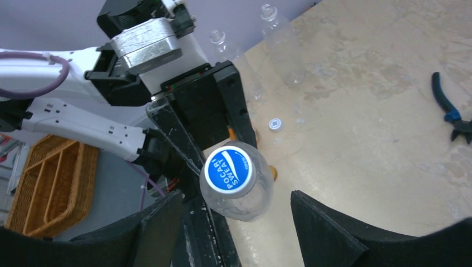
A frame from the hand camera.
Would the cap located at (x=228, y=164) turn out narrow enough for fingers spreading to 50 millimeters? yes
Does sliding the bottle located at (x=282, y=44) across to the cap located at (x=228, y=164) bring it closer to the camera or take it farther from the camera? closer
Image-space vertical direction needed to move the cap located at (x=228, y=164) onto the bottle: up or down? up
